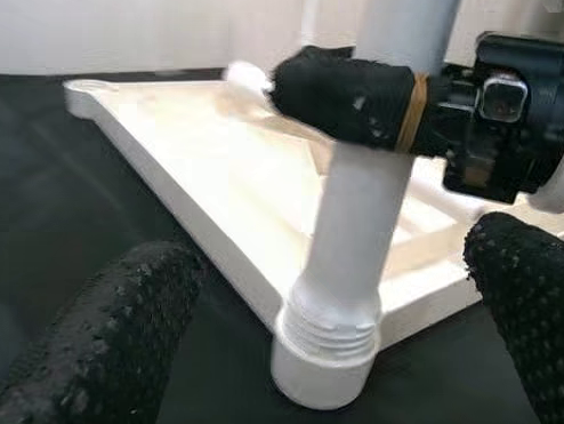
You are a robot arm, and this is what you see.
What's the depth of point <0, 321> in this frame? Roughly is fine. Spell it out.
Two hundred fifty-eight millimetres
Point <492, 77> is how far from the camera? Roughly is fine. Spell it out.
One hundred forty-seven millimetres
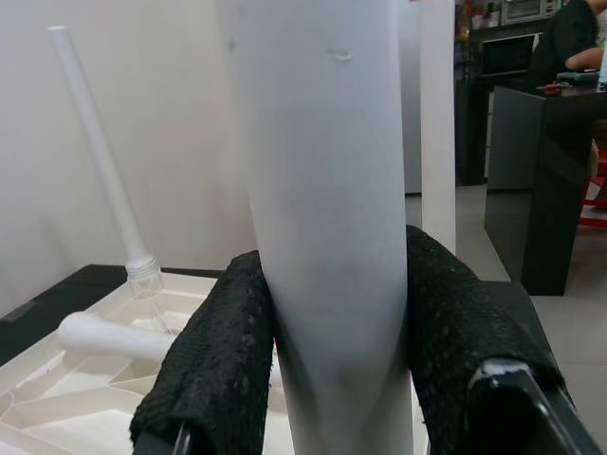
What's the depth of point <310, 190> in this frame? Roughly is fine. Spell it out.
Sixty-six millimetres
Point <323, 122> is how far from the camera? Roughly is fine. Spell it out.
Sixty-three millimetres
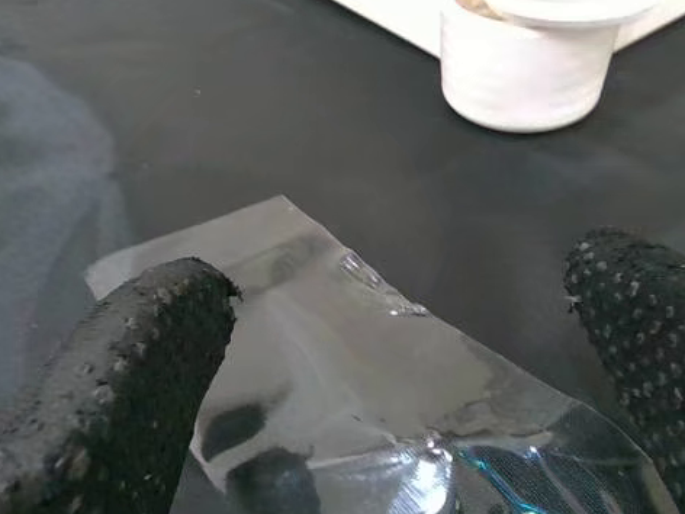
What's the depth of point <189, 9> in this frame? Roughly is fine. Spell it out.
Two hundred eighty-eight millimetres
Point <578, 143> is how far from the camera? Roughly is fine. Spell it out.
One hundred eighty-five millimetres
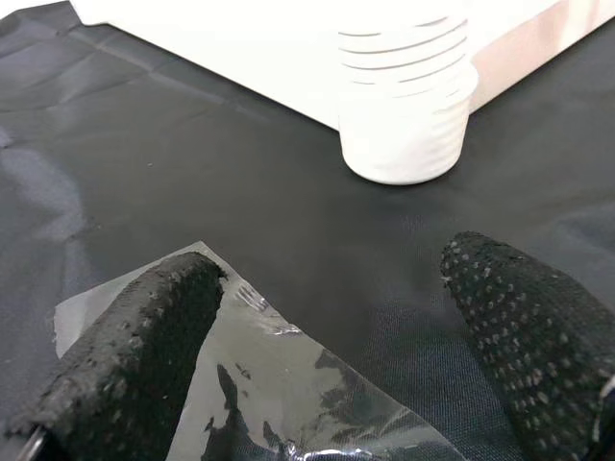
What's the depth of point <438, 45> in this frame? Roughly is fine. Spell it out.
One hundred thirty millimetres
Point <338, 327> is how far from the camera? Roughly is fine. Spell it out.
One hundred twenty-nine millimetres
